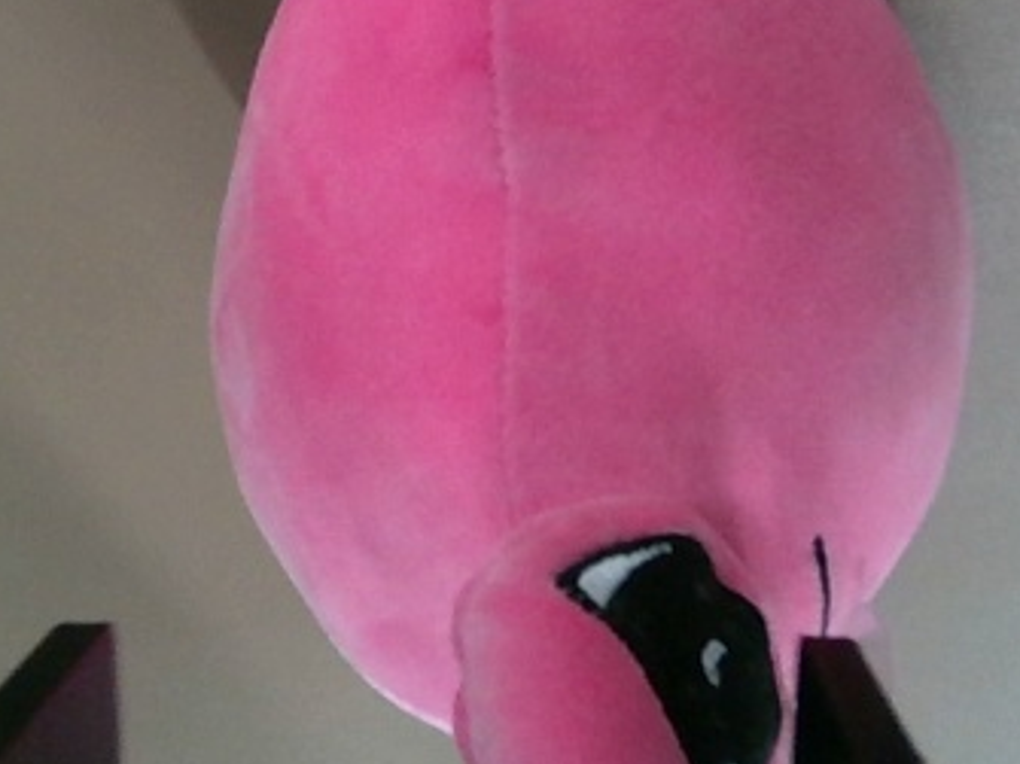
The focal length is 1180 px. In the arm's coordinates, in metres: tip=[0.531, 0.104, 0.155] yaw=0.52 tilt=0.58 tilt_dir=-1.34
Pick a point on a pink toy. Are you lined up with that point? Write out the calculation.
Pink toy: at (592, 257)
Going straight down, the gripper lands at: (459, 692)
Gap right in the image ≈ 0.013 m
Gap up in the image ≈ 0.056 m
Image right, in the arm's axes = (cos(yaw), sin(yaw)) = (cos(0.52), sin(0.52)) = (0.868, 0.497)
Image up, in the arm's axes = (-sin(yaw), cos(yaw)) = (-0.497, 0.868)
Move = gap right · image right + gap up · image up = 0.013 · (0.868, 0.497) + 0.056 · (-0.497, 0.868) = (-0.017, 0.055) m
Target = tip + move = (0.531, 0.104) + (-0.017, 0.055) = (0.514, 0.159) m
Length of the move = √((-0.017)² + 0.055²) = 0.058 m
Lined up (within 0.02 m)? 0.058 ≥ 0.02, so no
